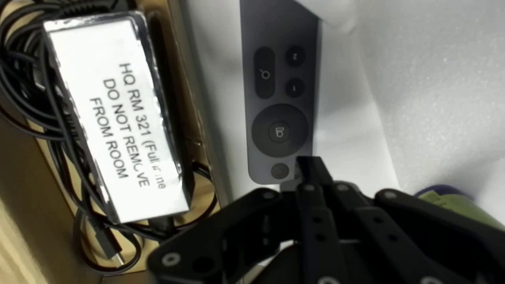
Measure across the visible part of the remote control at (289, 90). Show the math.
Actual span ≈ 4.8 cm
Edges: (244, 92), (317, 89)
Span in pixels = √((317 − 244)² + (92 − 89)²) = 73 px
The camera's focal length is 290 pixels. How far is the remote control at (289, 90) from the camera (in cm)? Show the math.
Distance from the camera = focal length × actual span / span in pixels = 290 × 4.8 / 73 = 19.1 cm
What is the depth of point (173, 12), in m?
0.16
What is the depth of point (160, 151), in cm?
15.2
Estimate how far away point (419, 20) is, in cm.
17.2
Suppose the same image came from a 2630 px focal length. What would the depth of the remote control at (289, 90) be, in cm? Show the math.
Distance from the camera = focal length × actual span / span in pixels = 2630 × 4.8 / 73 = 172.9 cm
